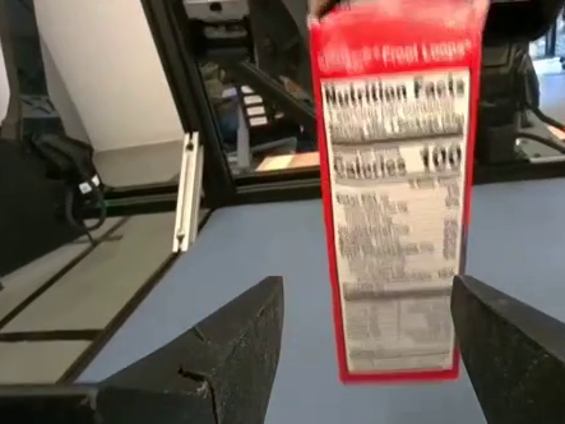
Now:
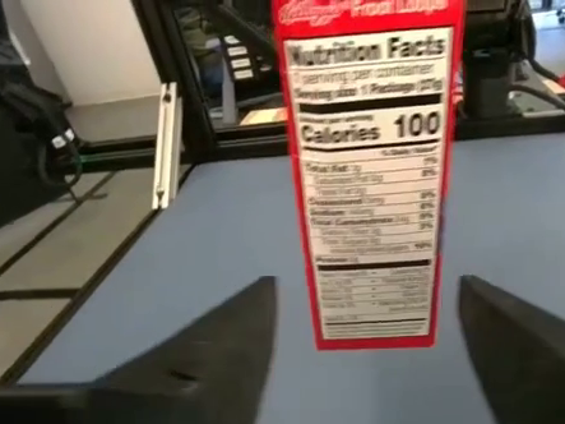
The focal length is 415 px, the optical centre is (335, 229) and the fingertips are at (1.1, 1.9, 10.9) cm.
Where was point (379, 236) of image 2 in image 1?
[404, 264]
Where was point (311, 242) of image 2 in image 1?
[339, 270]
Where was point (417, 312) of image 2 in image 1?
[441, 344]
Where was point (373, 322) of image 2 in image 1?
[398, 353]
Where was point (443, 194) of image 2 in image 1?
[465, 224]
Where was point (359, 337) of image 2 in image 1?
[383, 370]
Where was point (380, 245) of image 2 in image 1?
[405, 273]
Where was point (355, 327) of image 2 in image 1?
[380, 358]
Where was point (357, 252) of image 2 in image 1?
[383, 279]
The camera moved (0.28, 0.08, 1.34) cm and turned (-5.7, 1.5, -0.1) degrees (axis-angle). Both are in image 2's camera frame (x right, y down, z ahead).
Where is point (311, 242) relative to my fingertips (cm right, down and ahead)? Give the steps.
Same point in image 1: (339, 270)
Lens distortion: too large to triangulate
Depth ≈ 12.1 cm
Right of the camera = (x - centre x) × depth / focal length = (311 - 335) × 12.1 / 415 = -0.7 cm
Down from the camera = (y - centre y) × depth / focal length = (242 - 229) × 12.1 / 415 = 0.4 cm
Offset = (right, down, depth) - fingertips = (-0.7, 0.4, 12.1) - (1.1, 1.9, 10.9) = (-1.8, -1.5, 1.2) cm
Is that point where the fingertips would close? no
